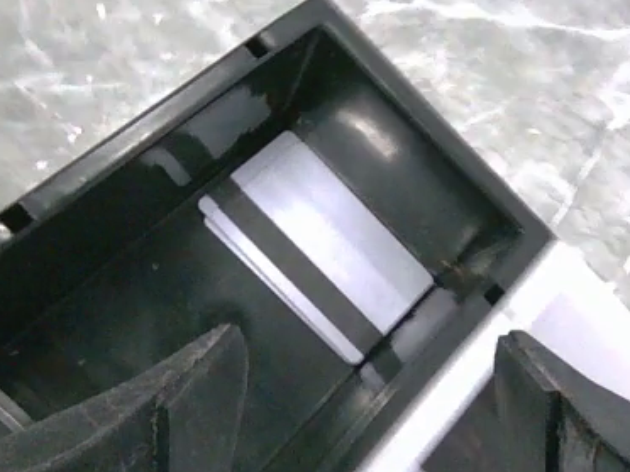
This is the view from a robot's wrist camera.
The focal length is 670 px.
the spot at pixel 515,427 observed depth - 12.4 cm
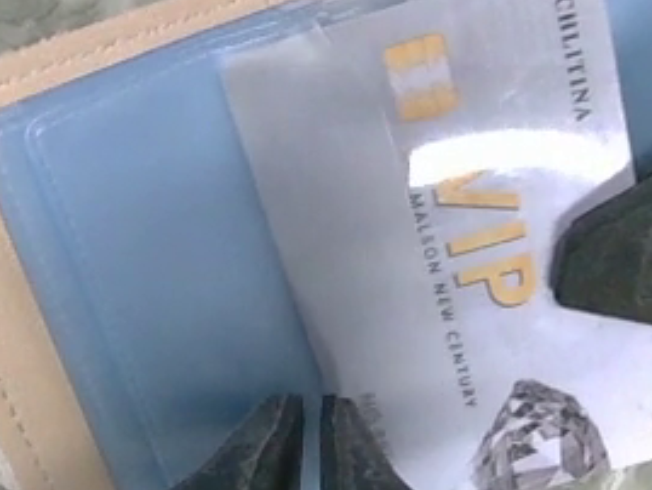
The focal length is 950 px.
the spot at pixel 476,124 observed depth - 14.3 cm
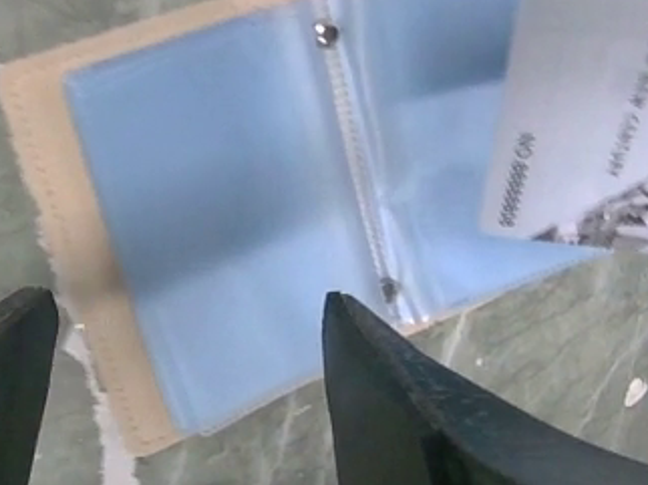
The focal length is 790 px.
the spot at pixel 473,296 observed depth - 24.0 cm
